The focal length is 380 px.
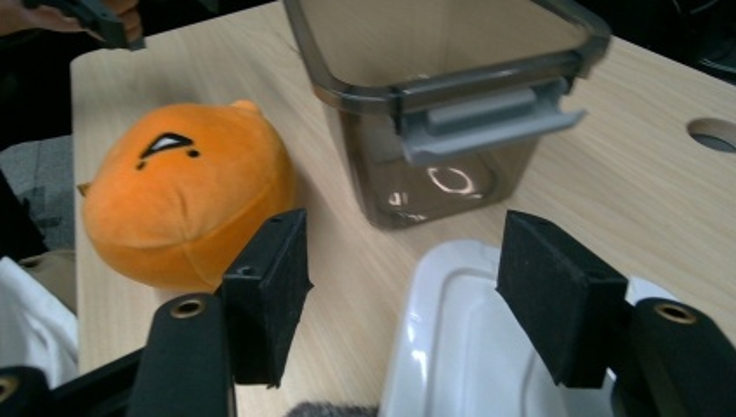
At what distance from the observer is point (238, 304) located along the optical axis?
0.225 ft

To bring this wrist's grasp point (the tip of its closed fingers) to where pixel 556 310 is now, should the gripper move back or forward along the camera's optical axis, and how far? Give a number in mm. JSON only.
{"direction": "back", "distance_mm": 35}

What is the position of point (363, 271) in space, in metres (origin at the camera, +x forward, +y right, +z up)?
(0.262, -0.003, -0.044)

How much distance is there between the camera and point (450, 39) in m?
0.369

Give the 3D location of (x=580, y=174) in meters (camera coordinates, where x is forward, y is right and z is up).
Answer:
(0.308, 0.174, 0.028)

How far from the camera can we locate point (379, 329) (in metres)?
0.234

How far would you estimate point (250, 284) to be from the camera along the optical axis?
6.8cm

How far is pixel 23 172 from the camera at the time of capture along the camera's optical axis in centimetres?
140.5

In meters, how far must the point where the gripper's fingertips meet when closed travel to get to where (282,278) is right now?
0.044

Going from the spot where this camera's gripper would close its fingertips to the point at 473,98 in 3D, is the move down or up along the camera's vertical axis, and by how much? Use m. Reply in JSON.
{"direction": "up", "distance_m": 0.061}

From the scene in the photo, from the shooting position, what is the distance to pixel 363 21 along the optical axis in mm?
362

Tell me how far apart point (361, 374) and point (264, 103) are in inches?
12.03

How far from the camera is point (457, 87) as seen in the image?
179mm

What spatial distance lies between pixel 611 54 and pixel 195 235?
1.560ft

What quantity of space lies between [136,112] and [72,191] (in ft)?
3.910

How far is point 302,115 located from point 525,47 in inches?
8.63

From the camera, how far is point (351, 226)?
290mm

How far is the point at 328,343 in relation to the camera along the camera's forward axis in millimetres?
230

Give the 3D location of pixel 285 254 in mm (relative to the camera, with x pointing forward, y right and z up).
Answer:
(80, -17, -10)

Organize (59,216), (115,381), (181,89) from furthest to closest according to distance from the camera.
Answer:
(59,216), (181,89), (115,381)

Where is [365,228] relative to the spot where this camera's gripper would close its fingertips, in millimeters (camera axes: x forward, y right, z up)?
(175, -11, -9)

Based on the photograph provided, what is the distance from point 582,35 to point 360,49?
8.75 inches

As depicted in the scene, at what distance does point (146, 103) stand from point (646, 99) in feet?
1.737

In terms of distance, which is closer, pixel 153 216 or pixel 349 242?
pixel 153 216

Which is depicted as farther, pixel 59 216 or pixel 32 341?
pixel 59 216

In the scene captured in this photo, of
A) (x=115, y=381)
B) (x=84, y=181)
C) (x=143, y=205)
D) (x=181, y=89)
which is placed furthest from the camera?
(x=181, y=89)

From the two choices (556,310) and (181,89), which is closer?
(556,310)
